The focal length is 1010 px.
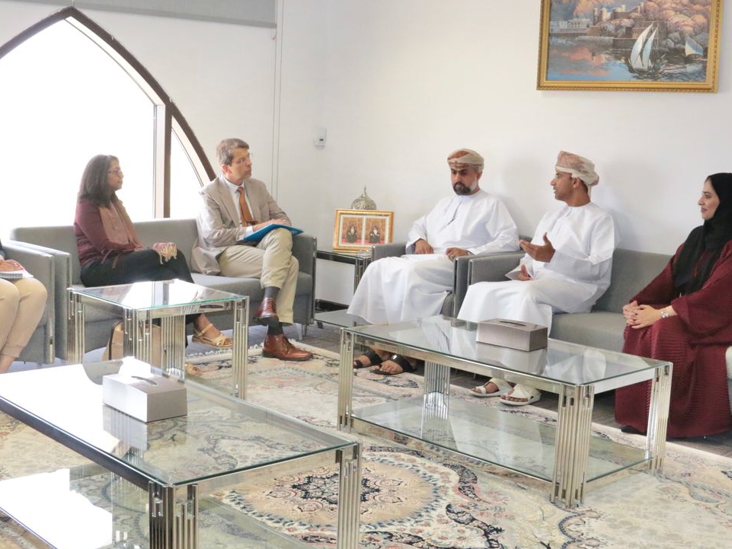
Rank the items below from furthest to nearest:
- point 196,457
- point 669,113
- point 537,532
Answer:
point 669,113
point 537,532
point 196,457

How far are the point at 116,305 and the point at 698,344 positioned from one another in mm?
2783

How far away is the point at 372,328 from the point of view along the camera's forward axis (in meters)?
4.68

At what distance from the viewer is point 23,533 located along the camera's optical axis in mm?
3371

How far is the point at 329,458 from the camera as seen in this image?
2946mm

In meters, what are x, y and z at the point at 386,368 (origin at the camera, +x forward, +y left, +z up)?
(5.84, -0.12, -0.54)

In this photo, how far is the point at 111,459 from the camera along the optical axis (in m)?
2.81

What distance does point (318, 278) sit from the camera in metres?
8.03

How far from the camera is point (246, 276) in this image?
6409mm

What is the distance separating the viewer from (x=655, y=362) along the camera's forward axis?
166 inches

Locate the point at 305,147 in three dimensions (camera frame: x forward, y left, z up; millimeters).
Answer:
(7896, 472, 999)

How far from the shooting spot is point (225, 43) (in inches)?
286

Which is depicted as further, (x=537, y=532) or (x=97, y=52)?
(x=97, y=52)

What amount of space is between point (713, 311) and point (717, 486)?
1065mm

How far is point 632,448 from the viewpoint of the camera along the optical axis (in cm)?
440

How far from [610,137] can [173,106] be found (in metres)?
3.00

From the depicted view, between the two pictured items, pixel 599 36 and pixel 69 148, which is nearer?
pixel 599 36

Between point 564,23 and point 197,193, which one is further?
point 197,193

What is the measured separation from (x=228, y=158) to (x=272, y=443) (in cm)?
388

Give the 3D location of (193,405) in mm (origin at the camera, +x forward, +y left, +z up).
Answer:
(3408, 583, -443)

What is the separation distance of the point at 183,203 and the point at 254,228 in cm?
112

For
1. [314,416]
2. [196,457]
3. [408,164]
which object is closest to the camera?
[196,457]

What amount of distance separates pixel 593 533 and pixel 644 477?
0.72 meters
